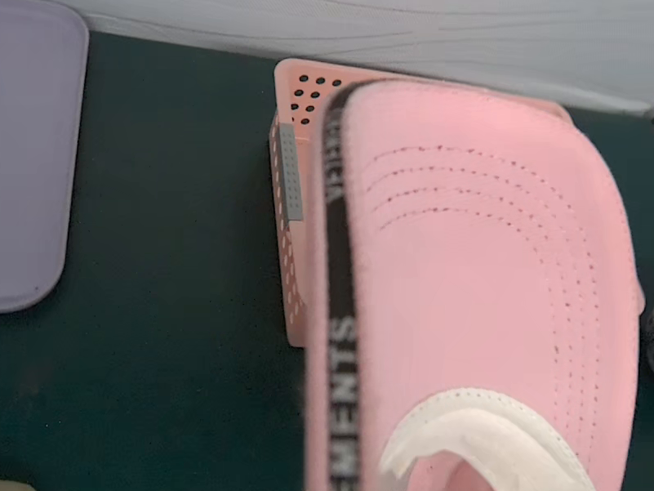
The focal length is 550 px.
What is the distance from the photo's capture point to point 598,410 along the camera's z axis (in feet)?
0.48

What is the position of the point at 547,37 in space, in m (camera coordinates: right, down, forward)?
(0.250, -0.222, 0.616)

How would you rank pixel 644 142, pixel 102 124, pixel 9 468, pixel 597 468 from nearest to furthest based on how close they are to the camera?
pixel 597 468, pixel 9 468, pixel 102 124, pixel 644 142

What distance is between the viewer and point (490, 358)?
138 mm

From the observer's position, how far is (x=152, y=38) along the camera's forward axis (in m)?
0.54

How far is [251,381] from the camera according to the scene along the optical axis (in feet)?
1.30

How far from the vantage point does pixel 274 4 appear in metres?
0.53

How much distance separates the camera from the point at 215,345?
0.40 metres

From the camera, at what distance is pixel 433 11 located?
0.56 metres

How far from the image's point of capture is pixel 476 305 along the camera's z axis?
5.30 inches

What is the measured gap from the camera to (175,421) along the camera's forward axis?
369 millimetres

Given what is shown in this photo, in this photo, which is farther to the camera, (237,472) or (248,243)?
(248,243)

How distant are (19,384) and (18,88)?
0.22 metres

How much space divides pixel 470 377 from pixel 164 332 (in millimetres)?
300

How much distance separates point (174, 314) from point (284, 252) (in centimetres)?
9.3

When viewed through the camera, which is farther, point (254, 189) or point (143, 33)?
point (143, 33)

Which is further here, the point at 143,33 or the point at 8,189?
the point at 143,33

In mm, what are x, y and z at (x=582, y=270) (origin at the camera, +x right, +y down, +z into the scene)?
(66, 6, 142)

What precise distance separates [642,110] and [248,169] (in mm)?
597

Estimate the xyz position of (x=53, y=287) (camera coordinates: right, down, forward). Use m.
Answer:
(-0.189, 0.027, 0.382)

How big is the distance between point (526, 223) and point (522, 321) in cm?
2.4

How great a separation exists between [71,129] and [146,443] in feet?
0.78

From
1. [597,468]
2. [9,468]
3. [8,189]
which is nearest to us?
[597,468]
